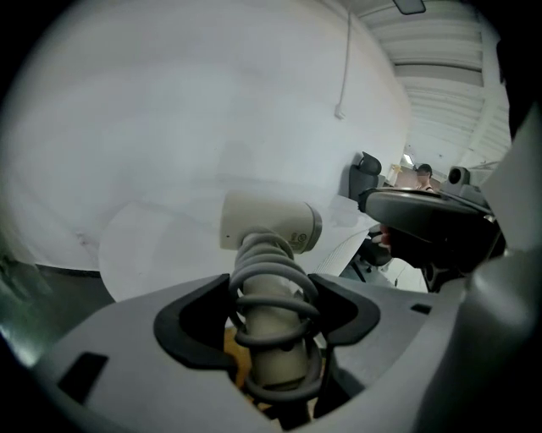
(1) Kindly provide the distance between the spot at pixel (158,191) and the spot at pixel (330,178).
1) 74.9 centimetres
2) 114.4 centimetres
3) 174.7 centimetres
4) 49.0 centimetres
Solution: 2)
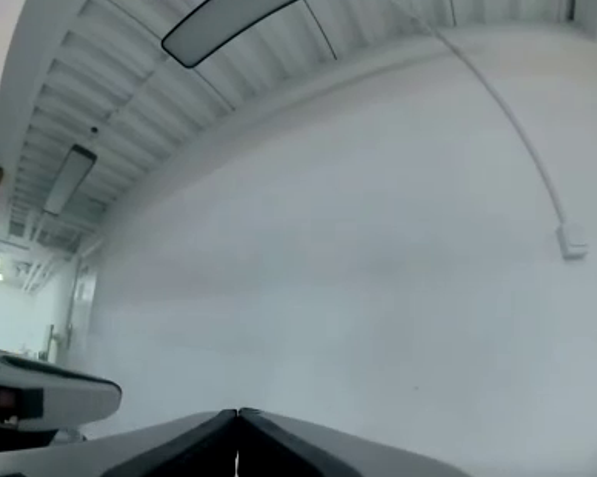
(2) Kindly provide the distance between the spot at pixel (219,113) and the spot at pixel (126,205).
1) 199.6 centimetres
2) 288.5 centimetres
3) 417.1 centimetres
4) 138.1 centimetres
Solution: 4)
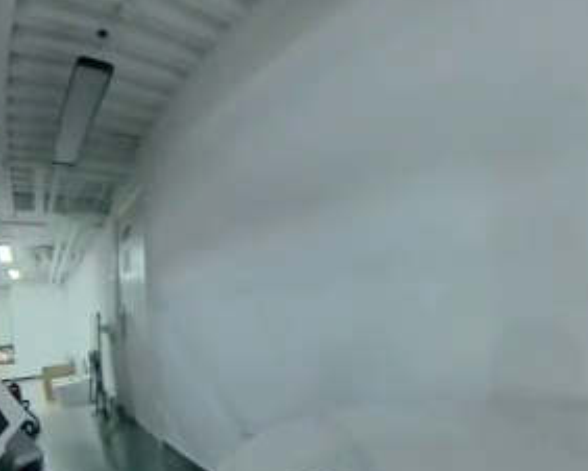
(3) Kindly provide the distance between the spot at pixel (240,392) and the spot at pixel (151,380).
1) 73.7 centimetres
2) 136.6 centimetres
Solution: 2)
